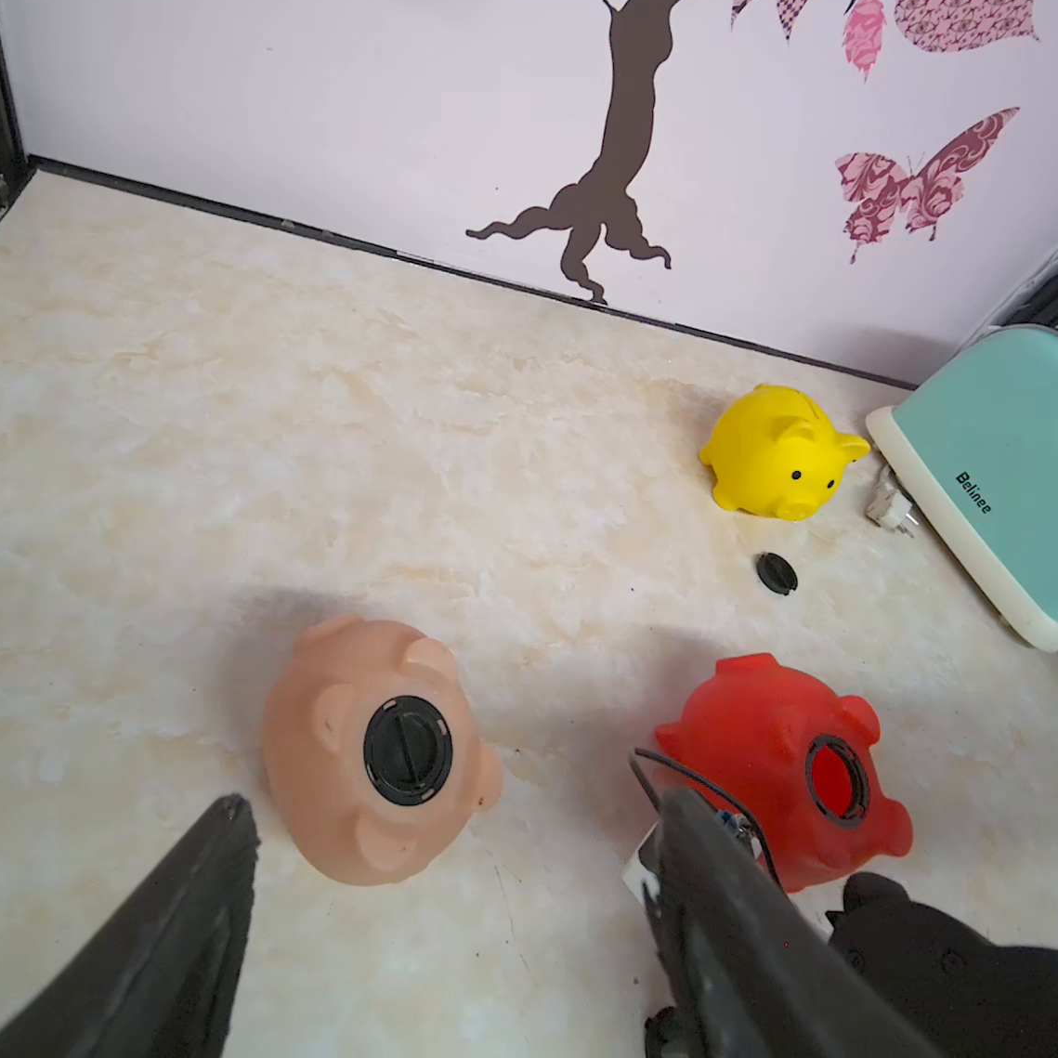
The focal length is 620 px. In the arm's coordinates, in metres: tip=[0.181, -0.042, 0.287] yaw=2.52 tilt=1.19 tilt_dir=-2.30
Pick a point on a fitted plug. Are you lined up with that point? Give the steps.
Fitted plug: at (408, 749)
Spot straight below the gripper: (292, 979)
Gap right in the image ≈ 0.032 m
Gap up in the image ≈ 0.075 m
Image right, in the arm's axes = (cos(yaw), sin(yaw)) = (cos(2.52), sin(2.52)) = (-0.813, 0.582)
Image up, in the arm's axes = (-sin(yaw), cos(yaw)) = (-0.582, -0.813)
Move = gap right × image right + gap up × image up = 0.032 × (-0.813, 0.582) + 0.075 × (-0.582, -0.813) = (-0.070, -0.042) m
Goal = tip + move = (0.181, -0.042) + (-0.070, -0.042) = (0.111, -0.084) m
Distance to move = √((-0.070)² + (-0.042)²) = 0.082 m
Lined up (within 0.02 m)? 0.082 ≥ 0.02, so no
